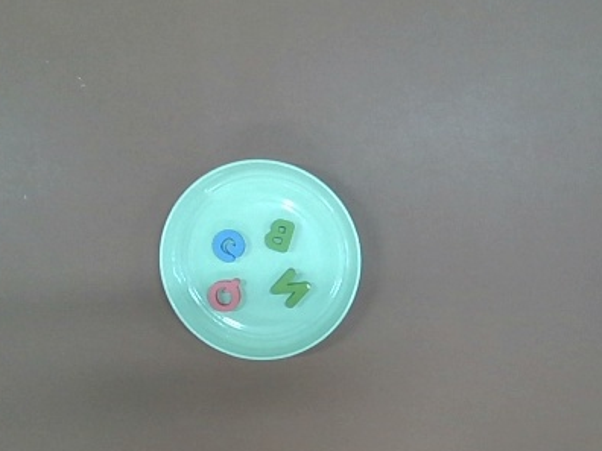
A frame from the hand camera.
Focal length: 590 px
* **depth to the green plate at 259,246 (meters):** 0.595
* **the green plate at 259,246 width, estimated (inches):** 7.7
